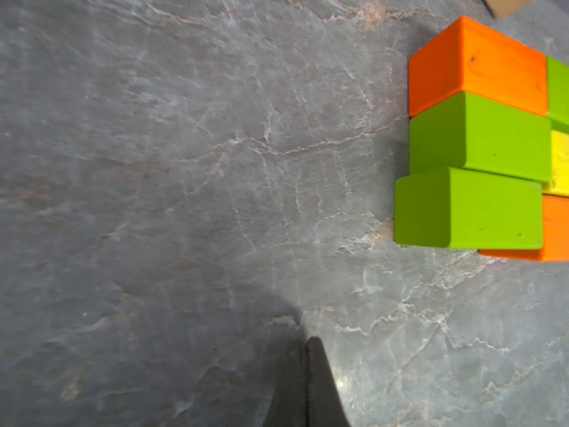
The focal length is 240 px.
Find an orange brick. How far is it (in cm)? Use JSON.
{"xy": [472, 59], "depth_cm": 10.0}
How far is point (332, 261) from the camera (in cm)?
10.6
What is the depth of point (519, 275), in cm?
15.2
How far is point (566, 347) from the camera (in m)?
0.167
